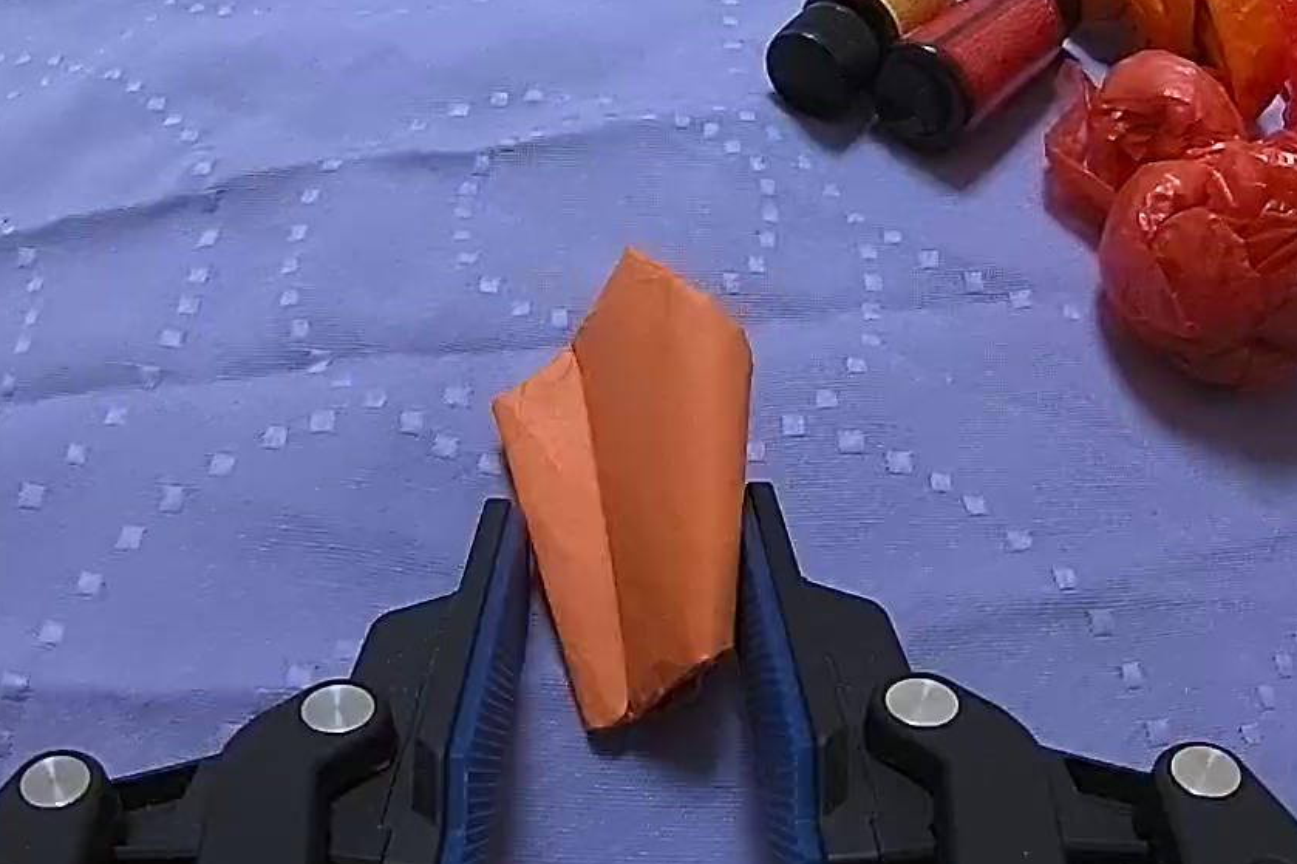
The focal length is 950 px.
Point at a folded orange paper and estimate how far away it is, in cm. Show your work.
Location: (645, 399)
Endpoints: (525, 518), (745, 452)
Size in pixels = √((745 − 525)² + (518 − 452)²) = 230 px
Real size ≈ 2.9 cm
Depth = focal length × real size / size in pixels = 950 × 2.9 / 230 = 12.0 cm
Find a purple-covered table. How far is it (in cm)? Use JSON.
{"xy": [73, 183], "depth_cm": 16.6}
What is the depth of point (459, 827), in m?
0.065
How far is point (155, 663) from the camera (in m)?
0.110
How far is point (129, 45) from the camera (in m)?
0.196
